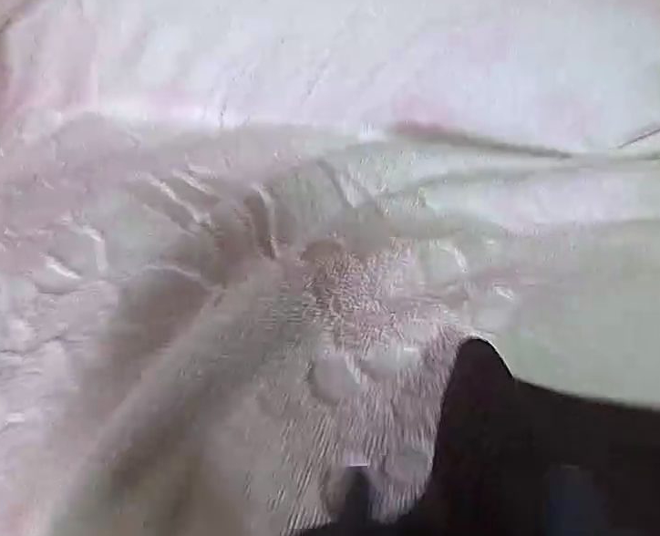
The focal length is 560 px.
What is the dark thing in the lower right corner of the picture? It looks like part of the gripper that is holding the camera or attached to it.
What's the z-distance of the bedspread at <281, 77> from the camera? 12.2 in.
Can you tell how much farther the camera is from point <72, 201> than from point <470, 319>? 3.0 in.
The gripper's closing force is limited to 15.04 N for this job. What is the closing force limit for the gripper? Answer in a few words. 15.04 N
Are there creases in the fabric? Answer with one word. Yes
Estimate the distance between the camera and point <152, 368>. 7.9 in.
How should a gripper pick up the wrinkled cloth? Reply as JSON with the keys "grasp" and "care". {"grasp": "pinch a raised fold of the fabric", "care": "lift slowly and avoid snagging or tearing it"}
